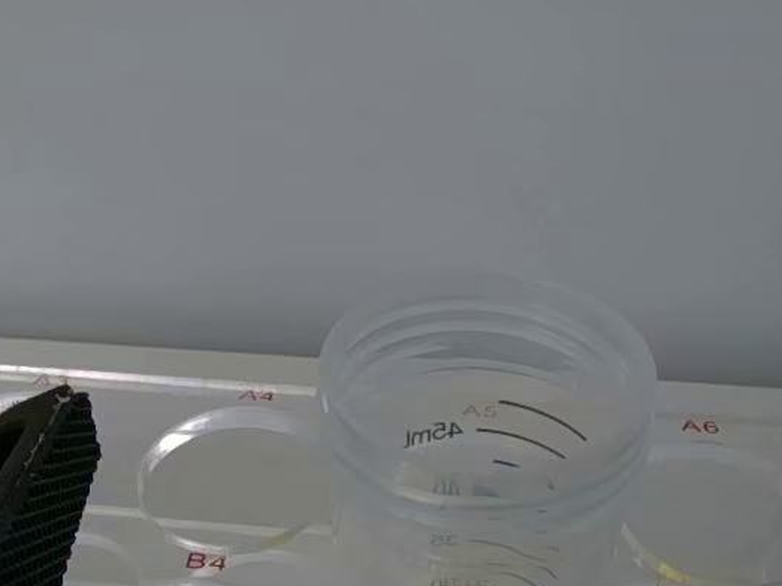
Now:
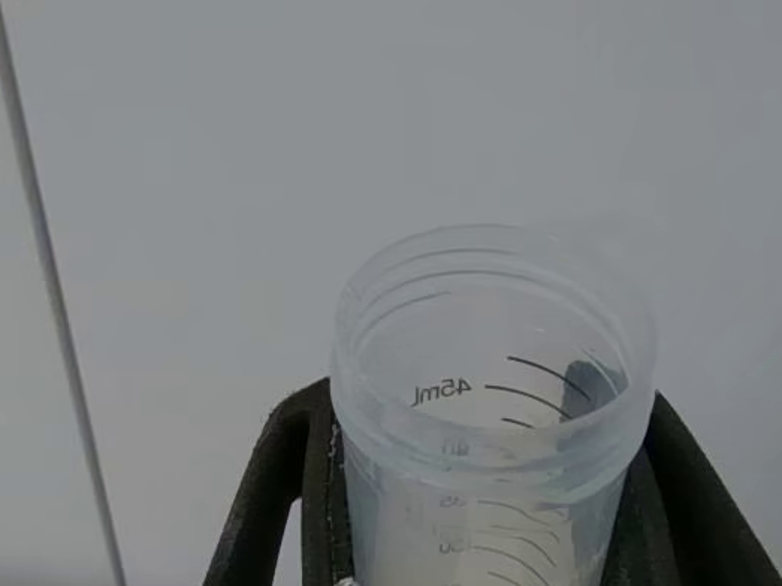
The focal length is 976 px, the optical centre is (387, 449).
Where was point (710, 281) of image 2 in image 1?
out of view
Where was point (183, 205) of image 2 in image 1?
out of view
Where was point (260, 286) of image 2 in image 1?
out of view
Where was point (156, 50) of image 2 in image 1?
out of view
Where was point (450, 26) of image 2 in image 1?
out of view
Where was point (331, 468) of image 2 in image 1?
on the gripper
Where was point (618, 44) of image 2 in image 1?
out of view
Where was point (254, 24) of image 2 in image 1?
out of view
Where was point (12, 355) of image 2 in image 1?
out of view
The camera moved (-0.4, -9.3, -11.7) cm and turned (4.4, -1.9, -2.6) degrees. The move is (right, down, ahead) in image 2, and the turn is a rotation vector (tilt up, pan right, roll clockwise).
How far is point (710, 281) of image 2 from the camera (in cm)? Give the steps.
Same point in image 1: out of view, so can't triangulate
Estimated depth ≈ 29.7 cm
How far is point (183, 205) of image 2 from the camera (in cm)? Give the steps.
Same point in image 1: out of view, so can't triangulate
Estimated depth ≈ 30.3 cm
